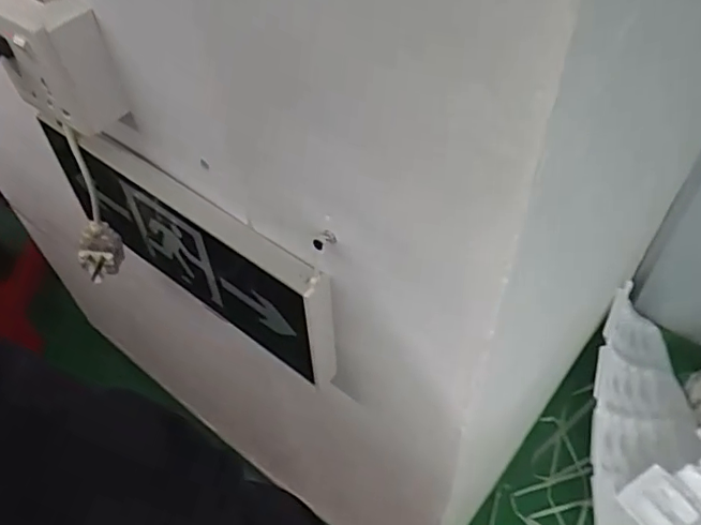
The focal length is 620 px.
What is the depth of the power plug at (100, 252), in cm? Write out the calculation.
Opposite edges: (99, 221), (99, 283)
Physical span ≈ 5.7 cm
Apparent span = 283 - 221 = 62 px
Depth = focal length * physical span / apparent span = 620 * 5.7 / 62 = 57.0 cm
